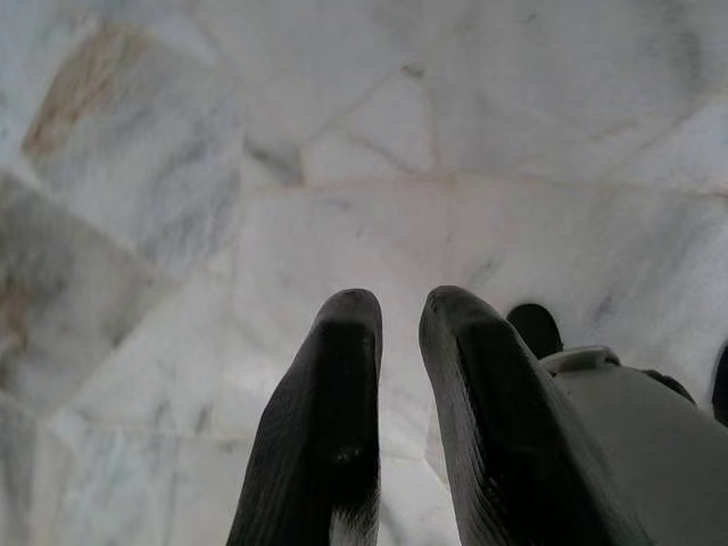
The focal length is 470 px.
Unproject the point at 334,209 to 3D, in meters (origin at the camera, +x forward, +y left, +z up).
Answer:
(0.704, 0.047, 0.098)

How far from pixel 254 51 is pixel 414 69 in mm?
286

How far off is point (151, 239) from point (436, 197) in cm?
48.7

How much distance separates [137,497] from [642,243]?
34.98 inches

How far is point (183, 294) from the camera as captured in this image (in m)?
0.759

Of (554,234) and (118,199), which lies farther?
(118,199)

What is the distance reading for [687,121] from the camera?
24.06 inches

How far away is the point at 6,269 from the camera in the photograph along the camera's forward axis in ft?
2.800

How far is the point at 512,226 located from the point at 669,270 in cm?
21.4

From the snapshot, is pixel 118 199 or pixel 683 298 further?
pixel 118 199

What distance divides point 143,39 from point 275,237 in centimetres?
47.1

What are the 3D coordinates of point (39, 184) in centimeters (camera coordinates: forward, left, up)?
(84.9, 61.1, 16.6)

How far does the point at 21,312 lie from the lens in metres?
0.844

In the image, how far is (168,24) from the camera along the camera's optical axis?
0.828m

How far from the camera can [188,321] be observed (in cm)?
75.4

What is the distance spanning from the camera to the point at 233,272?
0.735 m

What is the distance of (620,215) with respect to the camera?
2.037ft

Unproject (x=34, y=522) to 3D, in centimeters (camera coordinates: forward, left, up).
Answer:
(81.7, 59.3, -44.8)

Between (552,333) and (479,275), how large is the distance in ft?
0.415

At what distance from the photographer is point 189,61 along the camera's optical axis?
80.7 centimetres
